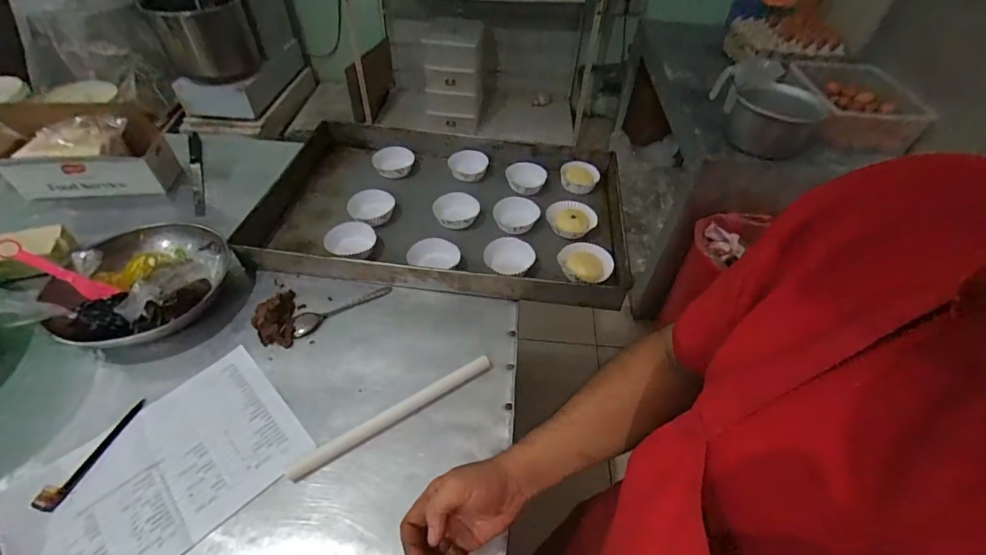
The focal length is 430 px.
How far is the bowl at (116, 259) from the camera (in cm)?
67.0
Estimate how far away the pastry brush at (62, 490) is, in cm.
52.8
